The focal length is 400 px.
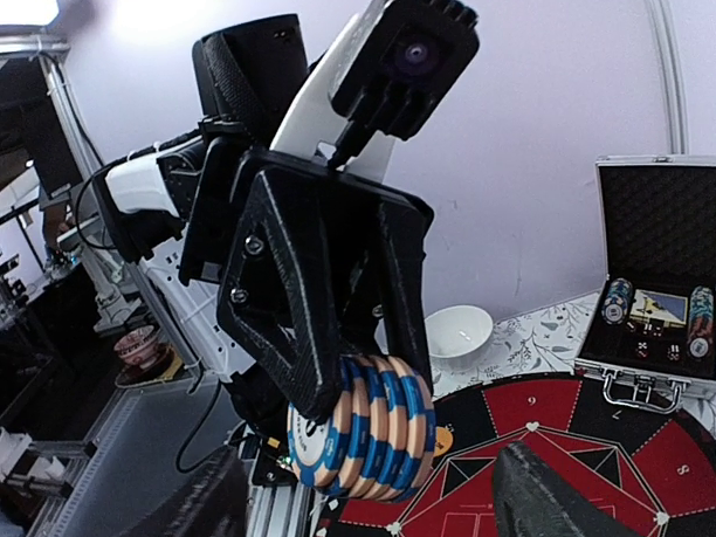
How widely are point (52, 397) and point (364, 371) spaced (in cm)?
373.2

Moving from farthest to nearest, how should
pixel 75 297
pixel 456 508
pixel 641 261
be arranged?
pixel 75 297 > pixel 641 261 > pixel 456 508

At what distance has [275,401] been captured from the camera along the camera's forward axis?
0.505 meters

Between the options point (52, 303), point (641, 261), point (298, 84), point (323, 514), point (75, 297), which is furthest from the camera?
point (75, 297)

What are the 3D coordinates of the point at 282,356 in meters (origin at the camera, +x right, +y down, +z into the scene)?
(-0.021, 0.024, 0.108)

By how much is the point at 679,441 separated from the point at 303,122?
0.495 m

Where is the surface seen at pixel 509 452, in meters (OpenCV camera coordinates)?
(0.036, 0.044, 0.083)

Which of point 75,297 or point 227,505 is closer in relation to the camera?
point 227,505

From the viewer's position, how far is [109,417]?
749mm

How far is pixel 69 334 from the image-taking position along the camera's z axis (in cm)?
303.2

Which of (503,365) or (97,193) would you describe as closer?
(97,193)

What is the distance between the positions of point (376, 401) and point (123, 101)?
694mm

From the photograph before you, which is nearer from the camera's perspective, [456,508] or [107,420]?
[456,508]

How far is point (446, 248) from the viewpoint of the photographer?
664mm

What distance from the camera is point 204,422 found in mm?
649

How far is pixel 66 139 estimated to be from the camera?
58.4cm

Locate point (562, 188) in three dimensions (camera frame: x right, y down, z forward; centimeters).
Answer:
(34.3, -13.3, 60.1)

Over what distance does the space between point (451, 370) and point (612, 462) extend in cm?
26.4

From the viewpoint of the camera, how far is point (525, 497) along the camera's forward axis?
64 millimetres

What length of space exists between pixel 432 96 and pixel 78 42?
0.731 meters

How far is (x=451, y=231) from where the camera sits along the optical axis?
650 mm

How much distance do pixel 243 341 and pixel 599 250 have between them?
0.705m

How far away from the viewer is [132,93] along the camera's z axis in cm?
55.0
